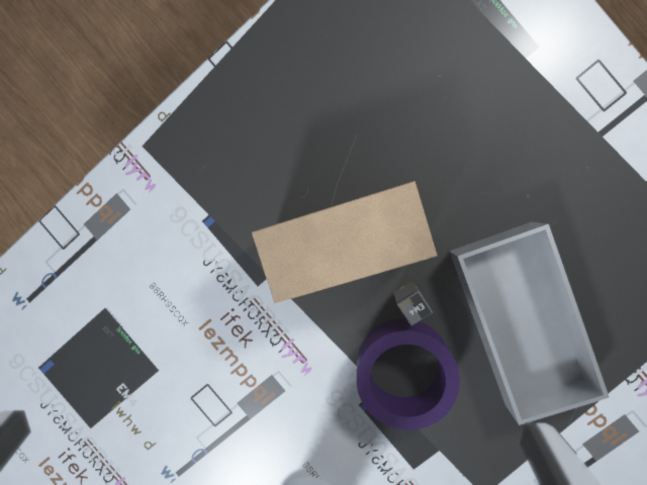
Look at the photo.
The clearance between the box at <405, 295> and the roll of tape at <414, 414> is 0.9cm.
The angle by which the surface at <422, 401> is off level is 90 deg.
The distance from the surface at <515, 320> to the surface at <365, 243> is 21.3cm.
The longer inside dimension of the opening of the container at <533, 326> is 17.3cm.
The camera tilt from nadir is 7 deg.
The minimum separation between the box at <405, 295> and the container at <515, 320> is 4.2cm.
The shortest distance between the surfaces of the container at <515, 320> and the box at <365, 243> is 3.1cm.
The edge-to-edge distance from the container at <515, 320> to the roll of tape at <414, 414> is 3.7cm.
